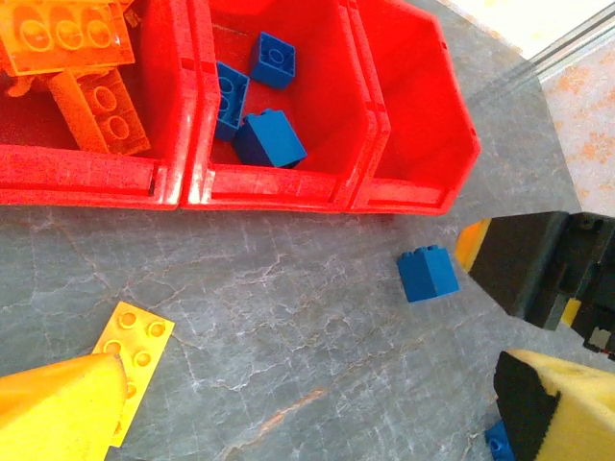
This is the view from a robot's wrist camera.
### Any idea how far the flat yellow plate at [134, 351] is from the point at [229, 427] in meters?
0.073m

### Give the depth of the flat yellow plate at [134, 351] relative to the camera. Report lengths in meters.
I'd estimate 0.195m.

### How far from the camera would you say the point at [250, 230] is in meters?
Close to 0.266m.

